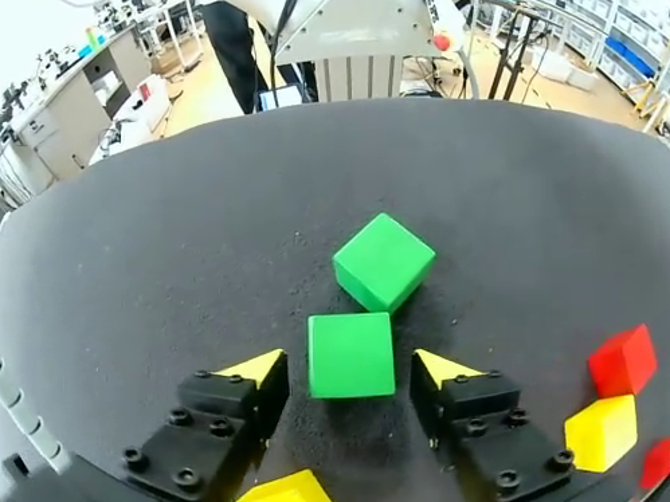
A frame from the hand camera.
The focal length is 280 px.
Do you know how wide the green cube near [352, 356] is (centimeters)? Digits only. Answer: 2.9
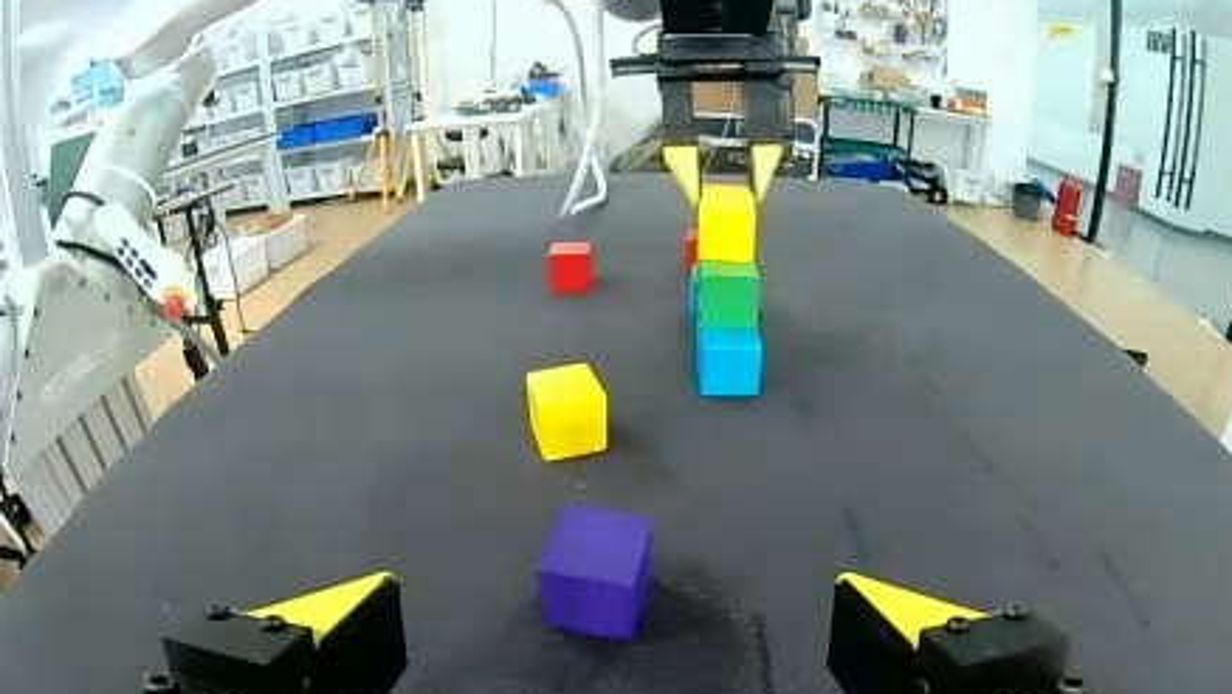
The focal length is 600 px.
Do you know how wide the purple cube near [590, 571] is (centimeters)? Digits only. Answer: 3.2
